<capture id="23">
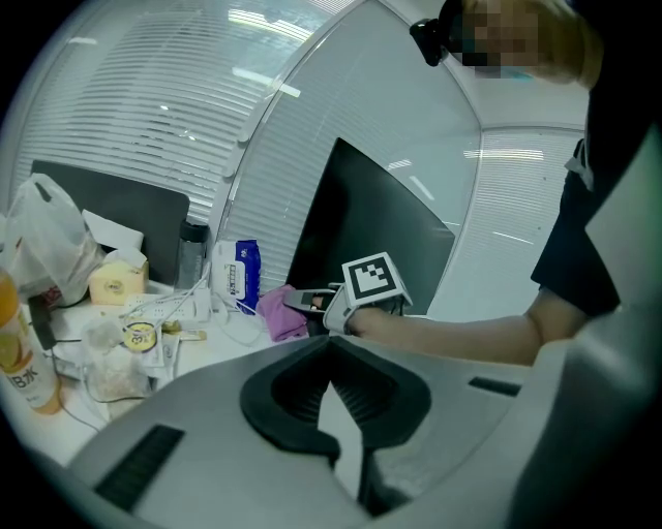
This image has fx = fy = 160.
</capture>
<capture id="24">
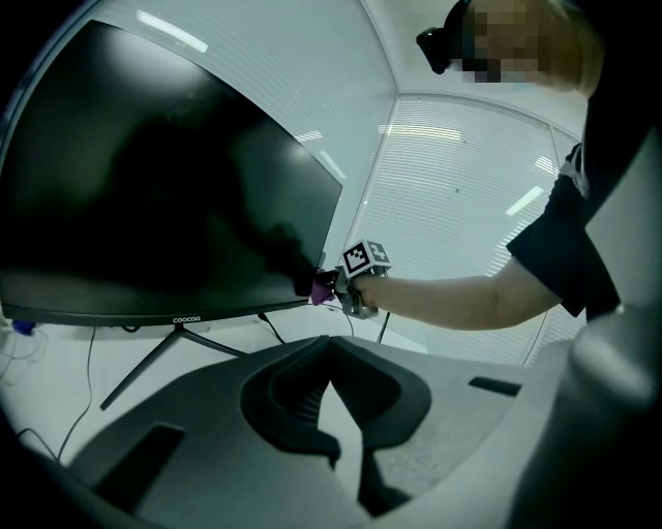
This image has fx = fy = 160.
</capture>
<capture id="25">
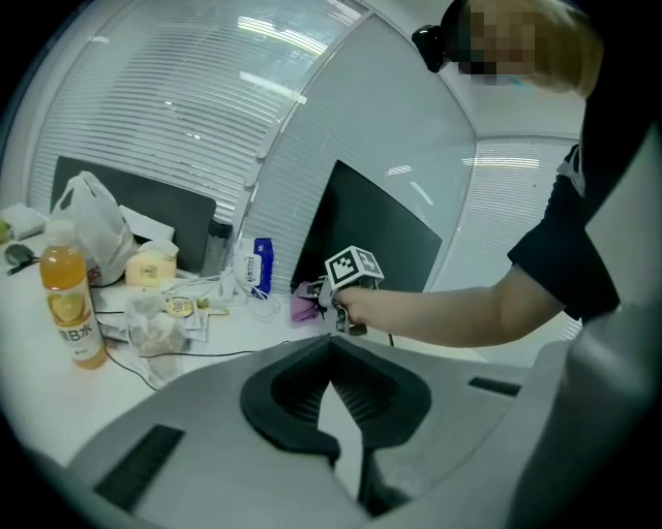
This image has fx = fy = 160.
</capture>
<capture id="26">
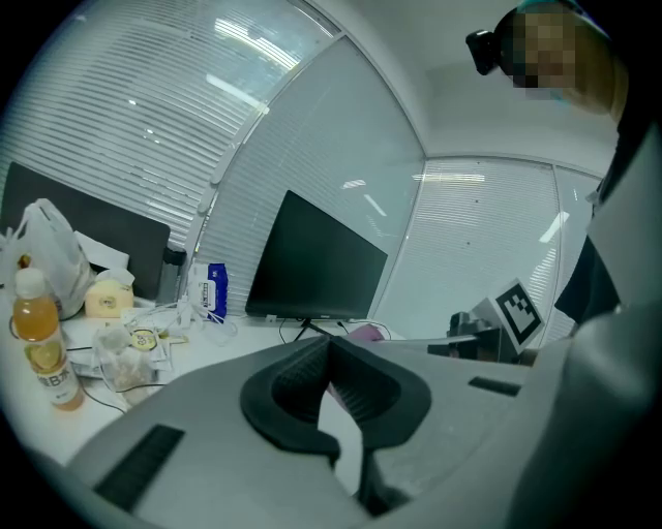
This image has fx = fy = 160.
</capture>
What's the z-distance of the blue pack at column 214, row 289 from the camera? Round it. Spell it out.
sixteen inches
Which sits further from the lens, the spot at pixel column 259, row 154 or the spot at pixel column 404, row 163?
the spot at pixel column 404, row 163
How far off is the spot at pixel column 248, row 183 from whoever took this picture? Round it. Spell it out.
eighteen inches
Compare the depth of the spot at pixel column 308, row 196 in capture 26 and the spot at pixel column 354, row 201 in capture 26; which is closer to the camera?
the spot at pixel column 308, row 196 in capture 26
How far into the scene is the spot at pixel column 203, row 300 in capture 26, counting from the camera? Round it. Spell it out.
sixteen inches
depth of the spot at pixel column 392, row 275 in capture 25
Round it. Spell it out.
twenty-two inches
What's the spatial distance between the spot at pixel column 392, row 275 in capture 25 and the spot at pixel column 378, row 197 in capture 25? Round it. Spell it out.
eleven inches
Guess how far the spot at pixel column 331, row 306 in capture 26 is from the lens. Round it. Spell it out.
twenty-four inches
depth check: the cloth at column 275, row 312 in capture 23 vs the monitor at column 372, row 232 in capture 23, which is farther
the monitor
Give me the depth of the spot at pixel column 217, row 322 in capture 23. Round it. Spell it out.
twelve inches
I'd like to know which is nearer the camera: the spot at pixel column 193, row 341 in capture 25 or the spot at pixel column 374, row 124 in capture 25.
the spot at pixel column 193, row 341 in capture 25
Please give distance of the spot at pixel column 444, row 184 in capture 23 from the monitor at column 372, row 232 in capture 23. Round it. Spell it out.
twenty-eight inches
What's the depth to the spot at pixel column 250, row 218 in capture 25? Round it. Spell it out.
eighteen inches
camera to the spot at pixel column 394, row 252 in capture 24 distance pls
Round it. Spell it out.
thirty-two inches
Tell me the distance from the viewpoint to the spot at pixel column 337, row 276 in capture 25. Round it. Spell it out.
eleven inches
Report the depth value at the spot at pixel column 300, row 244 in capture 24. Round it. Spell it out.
fourteen inches
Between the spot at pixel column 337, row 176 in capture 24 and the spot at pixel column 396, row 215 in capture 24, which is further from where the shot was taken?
the spot at pixel column 396, row 215 in capture 24
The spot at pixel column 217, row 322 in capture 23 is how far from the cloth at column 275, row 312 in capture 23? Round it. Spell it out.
seven inches
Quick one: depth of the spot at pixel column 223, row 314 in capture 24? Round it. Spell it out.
nine inches
